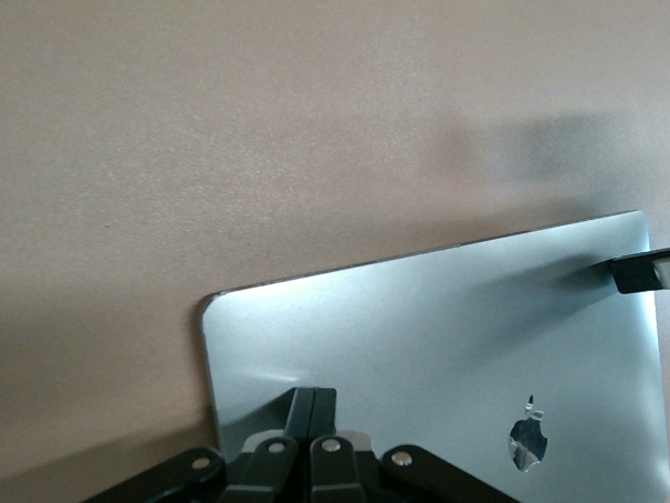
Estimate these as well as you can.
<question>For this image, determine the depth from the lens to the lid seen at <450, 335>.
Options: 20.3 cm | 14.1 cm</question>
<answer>20.3 cm</answer>
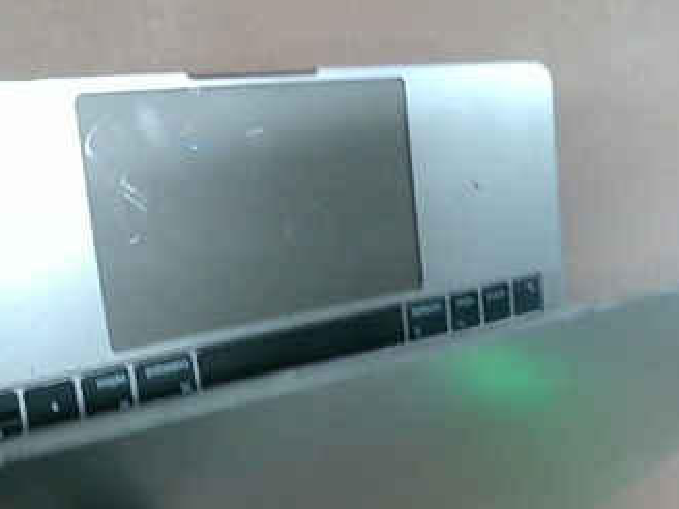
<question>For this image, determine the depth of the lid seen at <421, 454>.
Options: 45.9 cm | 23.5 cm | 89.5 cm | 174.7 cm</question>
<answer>23.5 cm</answer>
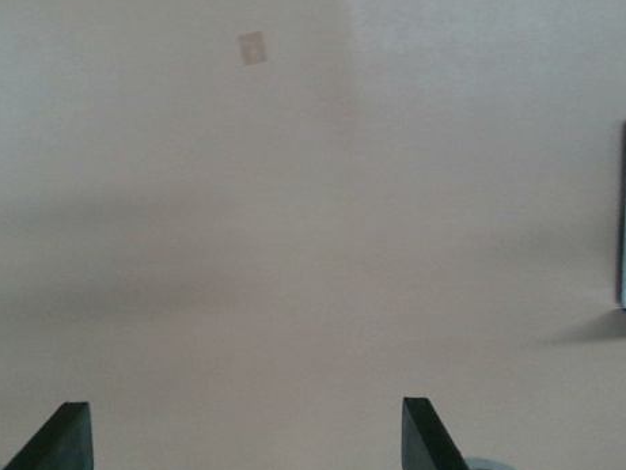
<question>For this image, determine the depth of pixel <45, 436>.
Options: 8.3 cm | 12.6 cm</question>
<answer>12.6 cm</answer>
